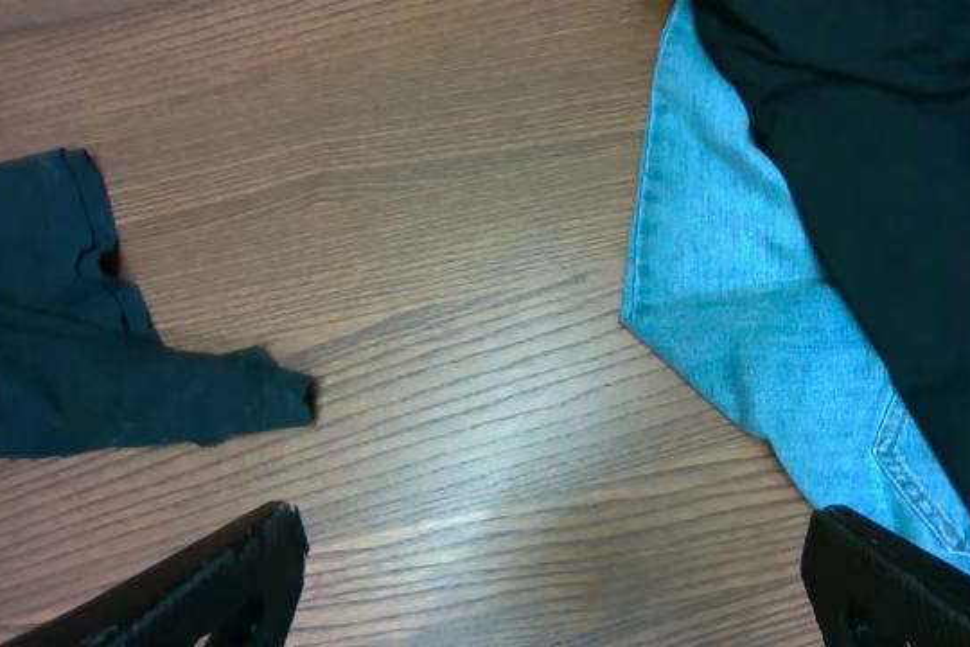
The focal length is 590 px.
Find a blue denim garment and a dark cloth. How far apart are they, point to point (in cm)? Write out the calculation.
Blue denim garment: pixel (735, 311), depth ≈ 33.3 cm
Dark cloth: pixel (88, 389), depth ≈ 33.4 cm
Difference in the image plane ≈ 37.6 cm
Depth difference = 33.4 - 33.3 = 0.1 cm
Straight-line distance = √(difference in the image plane² + depth difference²) = √(37.6² + 0.1²) = 37.6 cm
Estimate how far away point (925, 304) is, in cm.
32.2
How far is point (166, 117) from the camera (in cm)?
37.8
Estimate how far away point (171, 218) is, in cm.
36.1
